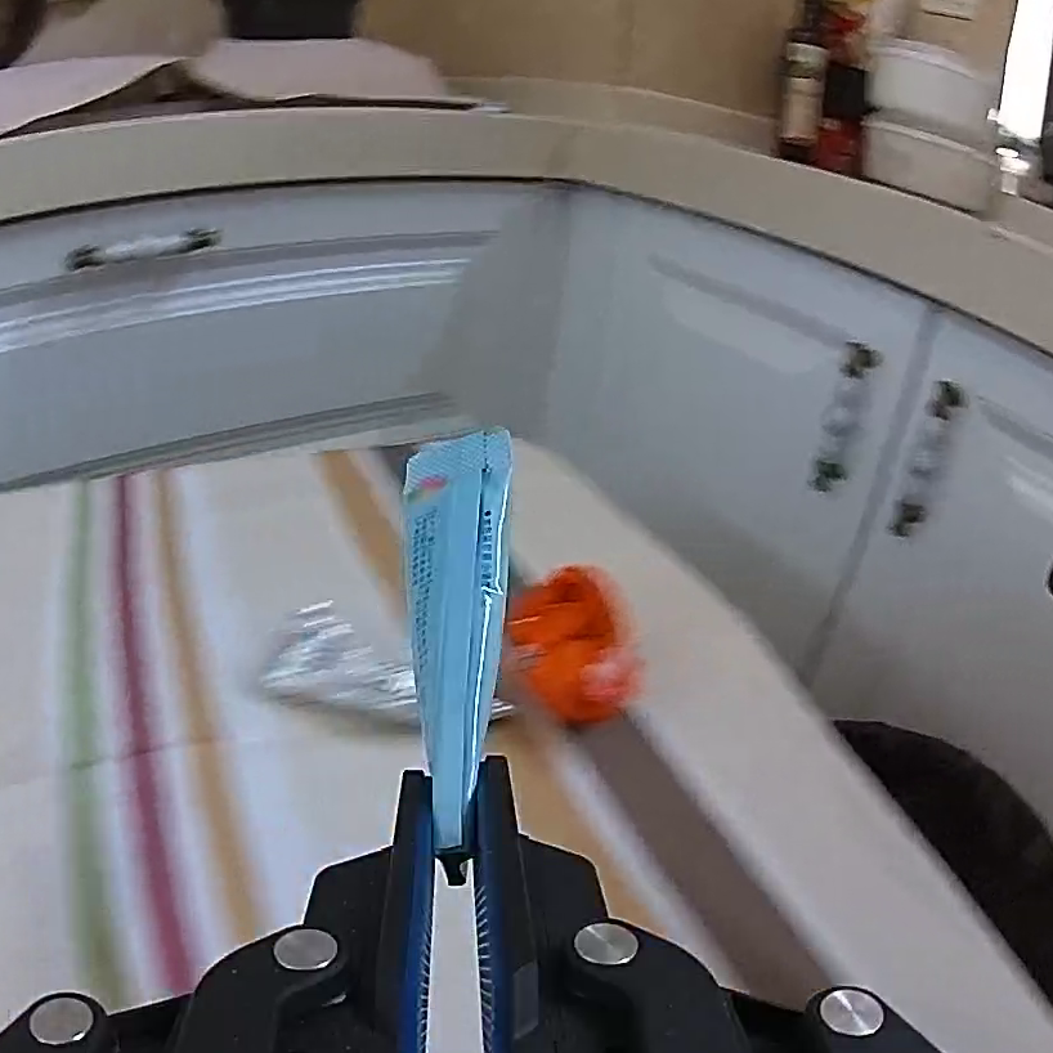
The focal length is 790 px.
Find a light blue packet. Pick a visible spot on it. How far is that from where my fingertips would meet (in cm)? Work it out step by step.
Where the fingertips would meet: pixel (449, 802), depth ~ 13.1 cm
Light blue packet: pixel (457, 484), depth ~ 15.1 cm
Forward = object depth - fingertip depth = 15.1 - 13.1 = 2.0 cm
Right of the fingertips ~ 0.1 cm
Down from the fingertips ~ -5.6 cm
Distance = sqrt(forward**2 + right**2 + down**2) = sqrt(2.0**2 + 0.1**2 + (-5.6)**2) = 5.9 cm
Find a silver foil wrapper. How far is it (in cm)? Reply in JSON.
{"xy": [314, 664], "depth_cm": 25.7}
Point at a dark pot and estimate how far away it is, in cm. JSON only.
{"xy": [272, 8], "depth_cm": 67.2}
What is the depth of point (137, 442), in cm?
62.7
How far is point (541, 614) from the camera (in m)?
0.27
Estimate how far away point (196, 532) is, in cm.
34.9
